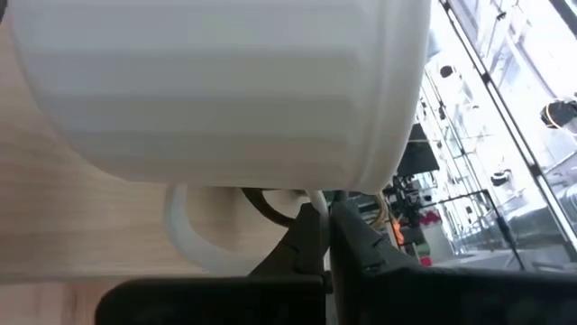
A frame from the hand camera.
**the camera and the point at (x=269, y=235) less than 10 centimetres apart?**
no

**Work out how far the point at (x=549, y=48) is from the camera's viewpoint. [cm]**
295.4 centimetres

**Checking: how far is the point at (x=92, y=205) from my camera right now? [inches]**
5.1 inches

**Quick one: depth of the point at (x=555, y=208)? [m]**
3.186 metres

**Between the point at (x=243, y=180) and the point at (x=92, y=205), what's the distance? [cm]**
8.8 centimetres

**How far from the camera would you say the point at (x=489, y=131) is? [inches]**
147.0 inches

